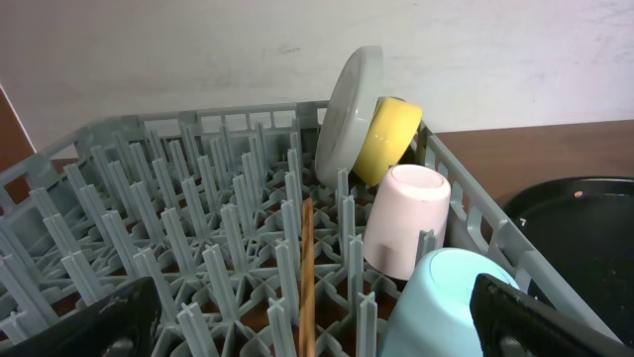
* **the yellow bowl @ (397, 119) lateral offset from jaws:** Right 91 millimetres.
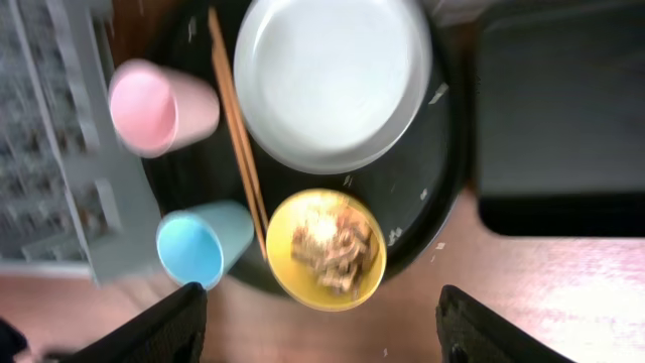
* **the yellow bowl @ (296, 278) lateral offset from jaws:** Left 27 millimetres.
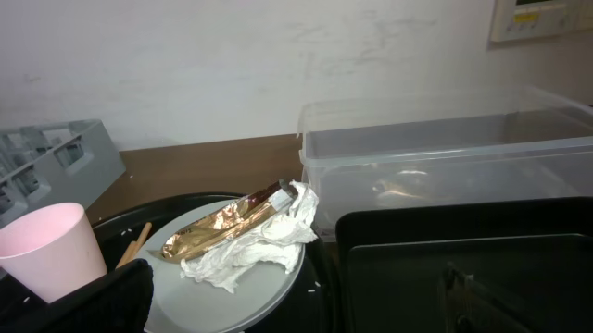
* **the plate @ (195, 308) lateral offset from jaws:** Left 94 millimetres.
